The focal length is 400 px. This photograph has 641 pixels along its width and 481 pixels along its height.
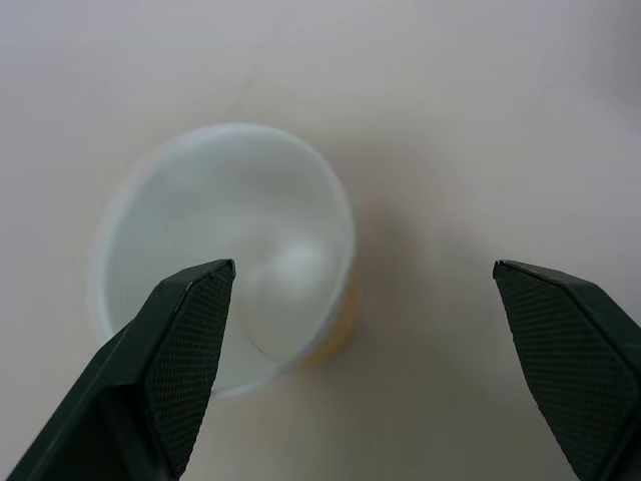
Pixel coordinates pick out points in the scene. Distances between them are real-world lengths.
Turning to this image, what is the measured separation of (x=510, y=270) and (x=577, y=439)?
0.129 feet

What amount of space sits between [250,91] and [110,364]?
198 mm

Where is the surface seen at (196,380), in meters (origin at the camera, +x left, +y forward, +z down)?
(0.024, 0.077, 0.027)

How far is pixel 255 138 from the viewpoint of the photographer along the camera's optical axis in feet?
0.419

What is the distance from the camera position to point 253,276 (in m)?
0.171

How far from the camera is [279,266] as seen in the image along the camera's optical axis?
172 millimetres

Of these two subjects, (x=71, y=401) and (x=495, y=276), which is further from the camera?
(x=495, y=276)

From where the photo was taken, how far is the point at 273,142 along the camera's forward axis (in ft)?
0.424

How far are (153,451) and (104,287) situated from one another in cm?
8.1

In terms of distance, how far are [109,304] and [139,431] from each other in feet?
0.264

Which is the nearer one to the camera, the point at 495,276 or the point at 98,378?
the point at 98,378

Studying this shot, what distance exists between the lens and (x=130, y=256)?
13.6cm

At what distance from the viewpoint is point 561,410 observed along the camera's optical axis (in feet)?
0.247

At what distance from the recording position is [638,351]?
61 mm

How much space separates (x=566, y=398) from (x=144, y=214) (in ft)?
0.427

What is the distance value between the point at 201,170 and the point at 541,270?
108 millimetres

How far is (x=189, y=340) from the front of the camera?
0.074 meters

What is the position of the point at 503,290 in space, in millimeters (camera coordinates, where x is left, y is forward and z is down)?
(-47, 102, 12)

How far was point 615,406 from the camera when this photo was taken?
0.061 metres

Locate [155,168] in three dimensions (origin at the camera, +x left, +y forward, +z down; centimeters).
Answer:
(5.5, 13.0, -2.4)
